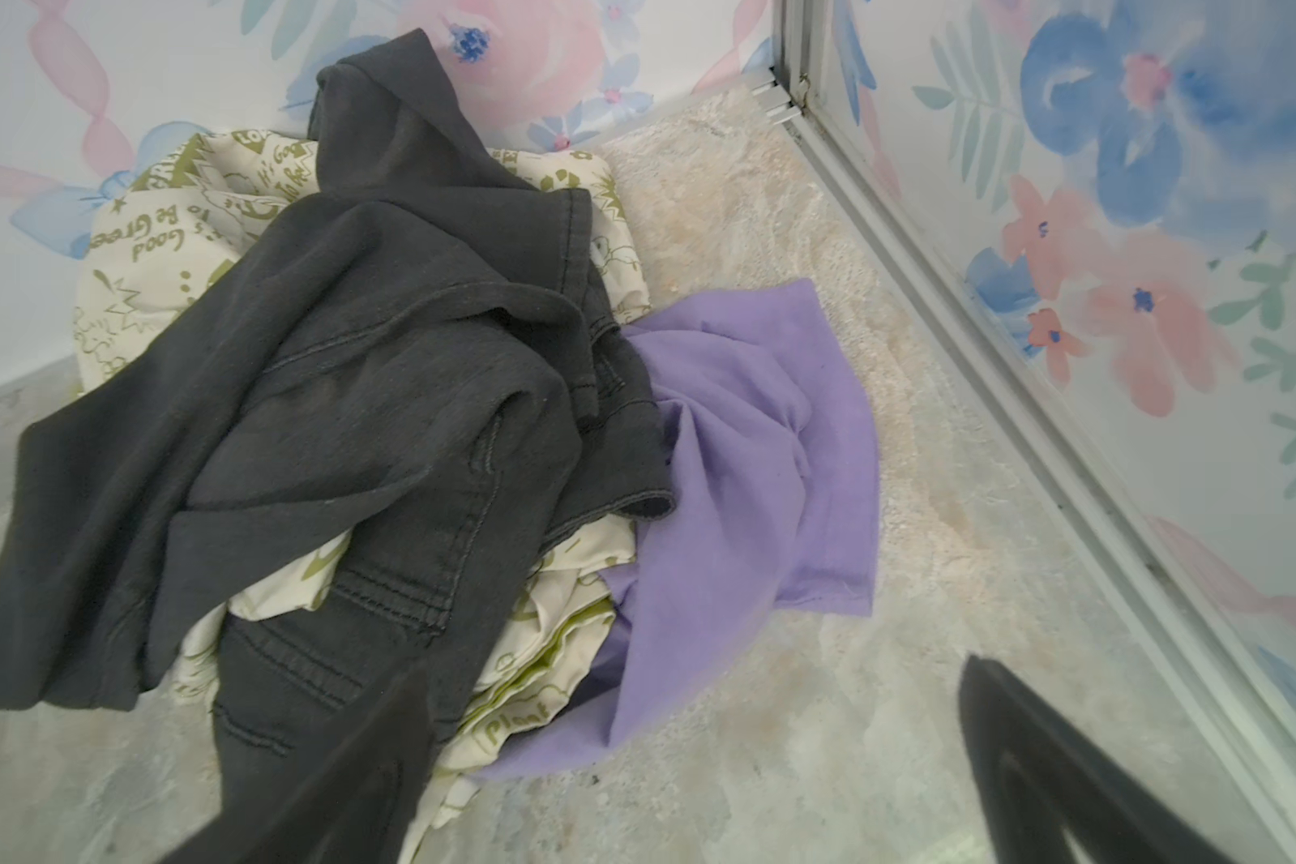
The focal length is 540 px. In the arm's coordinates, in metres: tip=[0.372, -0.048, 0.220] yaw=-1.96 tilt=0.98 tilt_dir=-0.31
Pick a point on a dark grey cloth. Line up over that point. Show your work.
Dark grey cloth: at (400, 382)
Where the gripper would land: (738, 694)
Offset right in the image ≈ -0.126 m
Offset up in the image ≈ 0.105 m
Image right, in the arm's axes = (cos(yaw), sin(yaw)) = (cos(-1.96), sin(-1.96)) = (-0.379, -0.925)
Image up, in the arm's axes = (-sin(yaw), cos(yaw)) = (0.925, -0.379)
Move = offset right × image right + offset up × image up = -0.126 × (-0.379, -0.925) + 0.105 × (0.925, -0.379) = (0.145, 0.077) m
Goal = tip + move = (0.372, -0.048) + (0.145, 0.077) = (0.517, 0.029) m
Distance to move = √(0.145² + 0.077²) = 0.164 m
Already lined up (within 0.02 m)? 0.164 ≥ 0.02, so no
